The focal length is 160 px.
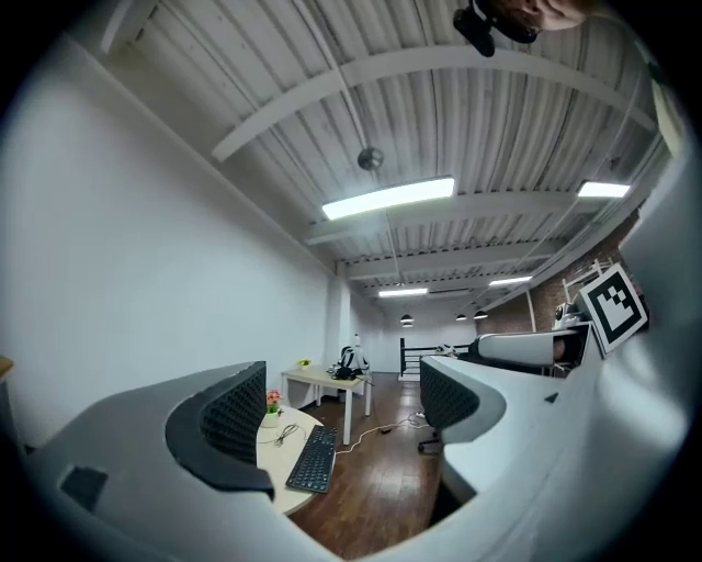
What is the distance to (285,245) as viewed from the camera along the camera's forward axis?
2.266 metres

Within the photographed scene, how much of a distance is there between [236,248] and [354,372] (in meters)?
1.925

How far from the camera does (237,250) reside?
153.1 cm

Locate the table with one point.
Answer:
(281, 474)

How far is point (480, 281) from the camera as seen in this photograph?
14.120 ft

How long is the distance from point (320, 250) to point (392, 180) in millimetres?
1786

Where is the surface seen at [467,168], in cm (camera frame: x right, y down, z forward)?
(136.5, -125.3, 145.1)

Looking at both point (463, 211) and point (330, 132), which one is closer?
point (330, 132)

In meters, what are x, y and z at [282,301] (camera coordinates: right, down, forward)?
(-0.886, 0.316, 2.134)

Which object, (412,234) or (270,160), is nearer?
(270,160)

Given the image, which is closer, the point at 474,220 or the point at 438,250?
the point at 474,220

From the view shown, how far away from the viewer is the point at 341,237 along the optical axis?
7.894ft

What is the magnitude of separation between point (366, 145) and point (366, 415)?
3489 mm

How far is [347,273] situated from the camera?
12.856 ft

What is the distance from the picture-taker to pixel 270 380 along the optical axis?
174.6 cm

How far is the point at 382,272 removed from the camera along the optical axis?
362.3 centimetres

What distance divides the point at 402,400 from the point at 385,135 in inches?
157.59

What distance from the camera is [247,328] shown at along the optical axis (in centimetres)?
157.5

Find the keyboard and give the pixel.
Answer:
[314,458]
